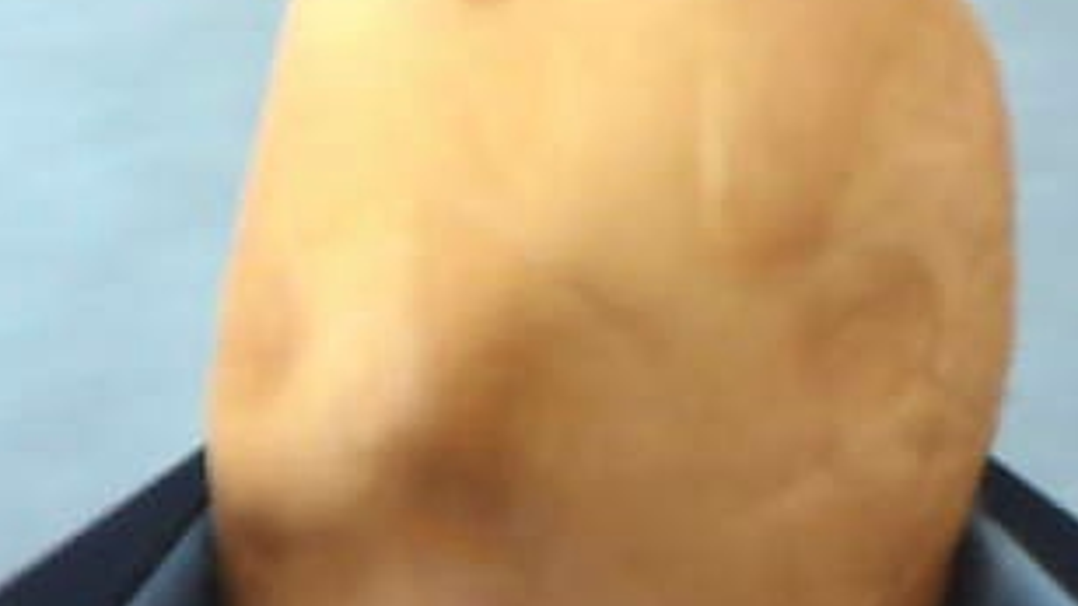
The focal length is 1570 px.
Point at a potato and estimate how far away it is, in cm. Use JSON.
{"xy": [617, 348], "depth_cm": 9.1}
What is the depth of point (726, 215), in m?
0.090
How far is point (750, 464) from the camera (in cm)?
9.4
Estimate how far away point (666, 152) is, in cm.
9.0
